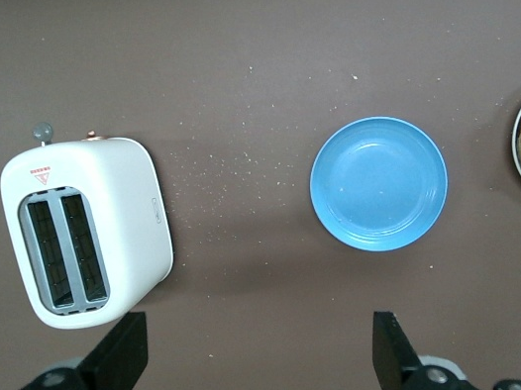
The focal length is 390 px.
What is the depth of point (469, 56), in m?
0.557
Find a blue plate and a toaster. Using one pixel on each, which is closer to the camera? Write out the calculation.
Blue plate: at (379, 172), depth ≈ 57.2 cm
Toaster: at (82, 202), depth ≈ 46.0 cm
Comparison: 46.0 < 57.2
Closer to the camera: toaster
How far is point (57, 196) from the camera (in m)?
0.436
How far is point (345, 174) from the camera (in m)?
0.575
